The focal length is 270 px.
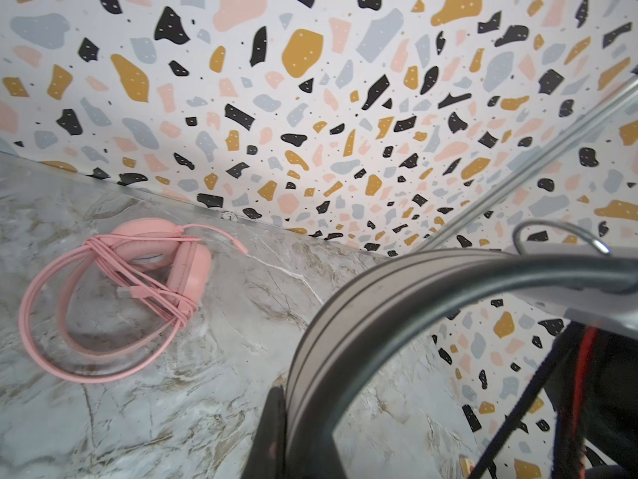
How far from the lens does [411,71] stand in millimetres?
484

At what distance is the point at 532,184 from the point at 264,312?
2.375 ft

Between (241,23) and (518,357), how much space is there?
0.854 metres

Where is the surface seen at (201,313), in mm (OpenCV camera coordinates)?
(-197, 117, 431)

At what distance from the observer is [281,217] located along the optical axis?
2.213 feet

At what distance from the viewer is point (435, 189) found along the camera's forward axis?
723 mm

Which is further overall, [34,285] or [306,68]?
[306,68]

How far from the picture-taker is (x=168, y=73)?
389 mm

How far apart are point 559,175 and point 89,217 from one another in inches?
38.74

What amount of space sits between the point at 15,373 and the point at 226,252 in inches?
12.69

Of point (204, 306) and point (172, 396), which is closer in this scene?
point (172, 396)

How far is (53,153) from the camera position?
426 mm

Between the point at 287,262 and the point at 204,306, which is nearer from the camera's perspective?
the point at 204,306

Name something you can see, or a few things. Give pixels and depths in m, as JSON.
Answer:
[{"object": "pink headset", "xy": [168, 256], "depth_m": 0.375}]

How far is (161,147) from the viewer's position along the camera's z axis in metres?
0.467

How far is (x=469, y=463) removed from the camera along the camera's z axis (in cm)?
58.7

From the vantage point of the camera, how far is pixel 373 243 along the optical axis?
0.849 m

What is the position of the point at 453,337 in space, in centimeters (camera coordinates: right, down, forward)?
(38.3, 26.7, 79.6)
